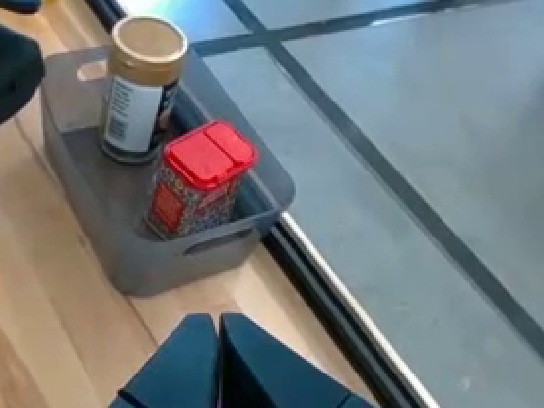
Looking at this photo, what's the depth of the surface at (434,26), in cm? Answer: 268.9 cm.
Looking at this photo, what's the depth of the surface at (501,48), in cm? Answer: 273.3 cm.
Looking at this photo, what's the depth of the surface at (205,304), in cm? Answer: 48.8 cm.
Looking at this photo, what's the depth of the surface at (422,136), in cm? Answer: 220.5 cm.
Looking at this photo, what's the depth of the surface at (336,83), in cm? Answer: 225.4 cm.
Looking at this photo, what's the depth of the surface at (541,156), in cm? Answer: 233.5 cm.
